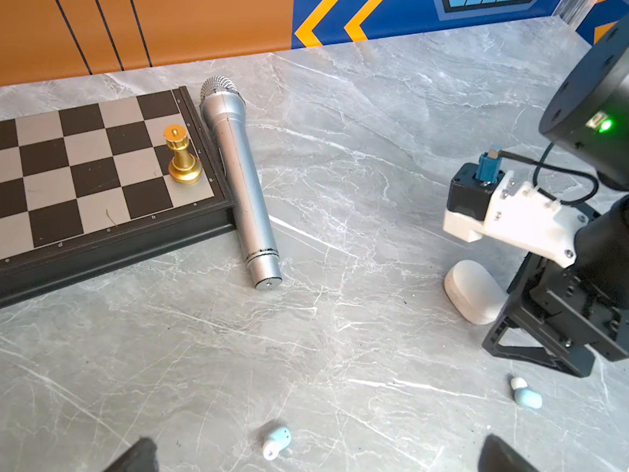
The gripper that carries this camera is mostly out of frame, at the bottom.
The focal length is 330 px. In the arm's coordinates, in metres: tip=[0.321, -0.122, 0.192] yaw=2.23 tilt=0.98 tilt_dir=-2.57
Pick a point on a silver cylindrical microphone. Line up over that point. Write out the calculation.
Silver cylindrical microphone: at (221, 101)
Spot straight below the gripper: (285, 463)
Error right in the picture ≈ -0.081 m
Error up in the picture ≈ 0.311 m
Picture right, in the arm's axes = (cos(yaw), sin(yaw)) = (cos(2.23), sin(2.23)) = (-0.612, 0.790)
Picture up, in the arm's axes = (-sin(yaw), cos(yaw)) = (-0.790, -0.612)
Move = error right × picture right + error up × picture up = -0.081 × (-0.612, 0.790) + 0.311 × (-0.790, -0.612) = (-0.196, -0.254) m
Goal = tip + move = (0.321, -0.122) + (-0.196, -0.254) = (0.125, -0.376) m
Length of the move = √((-0.196)² + (-0.254)²) = 0.321 m
Already lined up (within 0.02 m)? 0.321 ≥ 0.02, so no
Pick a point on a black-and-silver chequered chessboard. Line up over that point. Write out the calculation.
Black-and-silver chequered chessboard: at (3, 209)
Spot straight below the gripper: (285, 463)
Error right in the picture ≈ -0.237 m
Error up in the picture ≈ 0.171 m
Picture right, in the arm's axes = (cos(yaw), sin(yaw)) = (cos(2.23), sin(2.23)) = (-0.612, 0.790)
Picture up, in the arm's axes = (-sin(yaw), cos(yaw)) = (-0.790, -0.612)
Move = error right × picture right + error up × picture up = -0.237 × (-0.612, 0.790) + 0.171 × (-0.790, -0.612) = (0.010, -0.292) m
Goal = tip + move = (0.321, -0.122) + (0.010, -0.292) = (0.331, -0.414) m
Length of the move = √(0.010² + (-0.292)²) = 0.292 m
Already lined up (within 0.02 m)? 0.292 ≥ 0.02, so no
